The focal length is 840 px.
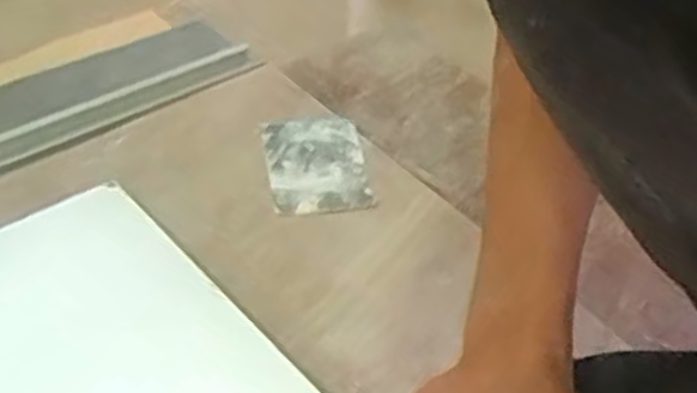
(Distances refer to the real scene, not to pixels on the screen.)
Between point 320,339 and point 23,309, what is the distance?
18.7 centimetres

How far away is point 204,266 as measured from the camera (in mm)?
578

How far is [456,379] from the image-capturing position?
0.42 metres

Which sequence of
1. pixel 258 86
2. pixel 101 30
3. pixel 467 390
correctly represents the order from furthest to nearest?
pixel 101 30 → pixel 258 86 → pixel 467 390

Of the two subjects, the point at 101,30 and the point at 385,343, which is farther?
the point at 101,30

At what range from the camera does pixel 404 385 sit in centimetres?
53.2

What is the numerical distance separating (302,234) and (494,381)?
0.24m

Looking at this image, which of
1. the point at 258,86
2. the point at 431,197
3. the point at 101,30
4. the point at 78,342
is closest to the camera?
the point at 78,342

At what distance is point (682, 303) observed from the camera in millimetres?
593

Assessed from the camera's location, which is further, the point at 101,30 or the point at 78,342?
the point at 101,30

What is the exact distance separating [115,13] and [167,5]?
57mm

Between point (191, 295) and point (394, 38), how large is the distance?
407mm

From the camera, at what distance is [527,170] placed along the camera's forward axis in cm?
44.3

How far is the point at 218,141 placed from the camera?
701mm

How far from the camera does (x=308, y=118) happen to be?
0.72 meters

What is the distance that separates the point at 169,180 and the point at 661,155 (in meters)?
0.49

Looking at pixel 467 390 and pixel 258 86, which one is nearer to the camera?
pixel 467 390

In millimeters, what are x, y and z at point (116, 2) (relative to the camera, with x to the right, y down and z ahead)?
(-252, -211, 941)

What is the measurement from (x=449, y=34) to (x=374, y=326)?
0.41 m

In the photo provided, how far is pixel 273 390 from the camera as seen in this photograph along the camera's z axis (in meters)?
0.52

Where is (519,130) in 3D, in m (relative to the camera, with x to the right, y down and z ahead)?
(0.093, -0.036, 0.453)

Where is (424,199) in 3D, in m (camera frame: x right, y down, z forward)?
(0.060, 0.003, 0.648)

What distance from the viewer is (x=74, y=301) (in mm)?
547
